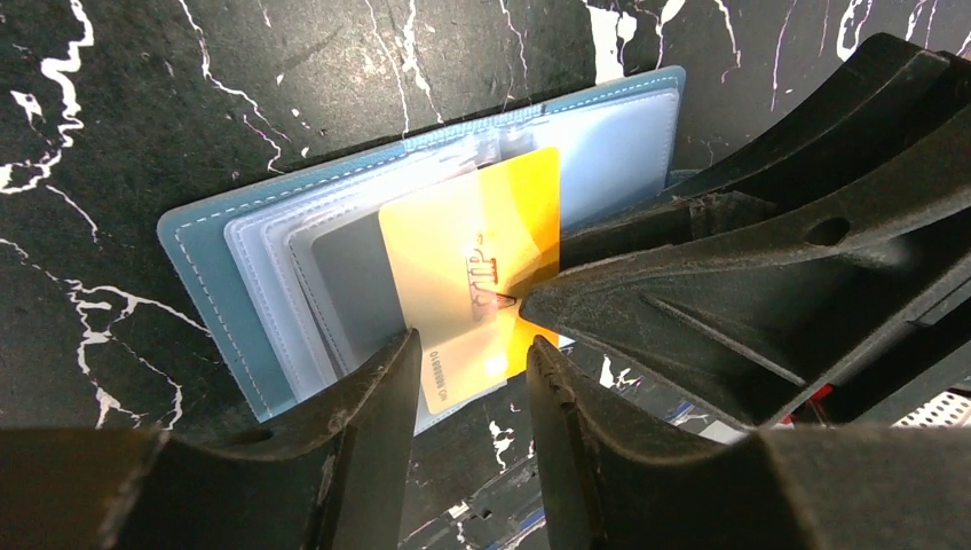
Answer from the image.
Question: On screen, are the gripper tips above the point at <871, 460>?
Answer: Yep.

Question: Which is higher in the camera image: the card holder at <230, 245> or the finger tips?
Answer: The card holder at <230, 245>.

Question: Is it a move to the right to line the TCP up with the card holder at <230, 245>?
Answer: Nope.

